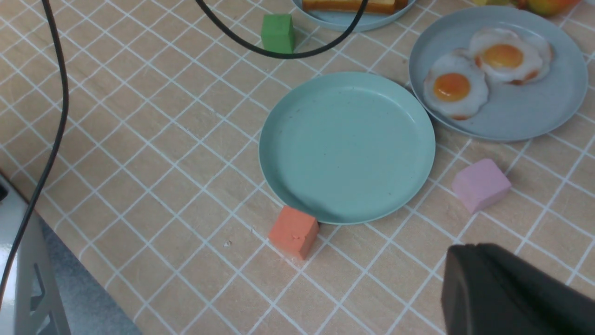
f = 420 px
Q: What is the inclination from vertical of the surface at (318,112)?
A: 89 degrees
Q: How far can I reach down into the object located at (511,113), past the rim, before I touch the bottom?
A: 16 mm
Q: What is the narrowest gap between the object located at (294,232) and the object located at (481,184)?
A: 137 mm
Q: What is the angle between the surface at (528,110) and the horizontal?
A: 3 degrees
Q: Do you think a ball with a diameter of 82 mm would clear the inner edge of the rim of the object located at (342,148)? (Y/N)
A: Y
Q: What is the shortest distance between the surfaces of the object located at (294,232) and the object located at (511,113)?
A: 177 mm
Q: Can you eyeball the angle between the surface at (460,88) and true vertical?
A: 83 degrees
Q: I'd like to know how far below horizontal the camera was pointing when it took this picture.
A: 61 degrees
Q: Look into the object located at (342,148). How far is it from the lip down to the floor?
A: 14 mm
